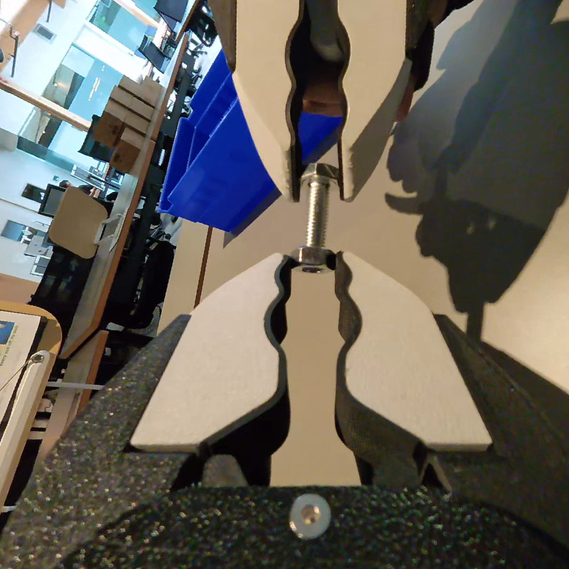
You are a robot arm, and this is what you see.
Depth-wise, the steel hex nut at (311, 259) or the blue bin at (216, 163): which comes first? the steel hex nut
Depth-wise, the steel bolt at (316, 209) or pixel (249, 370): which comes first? pixel (249, 370)
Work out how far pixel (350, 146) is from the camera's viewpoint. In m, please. 0.127 metres
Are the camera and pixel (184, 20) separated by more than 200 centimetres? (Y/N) Y
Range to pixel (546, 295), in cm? 15.7 centimetres
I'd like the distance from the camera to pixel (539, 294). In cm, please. 15.9 centimetres
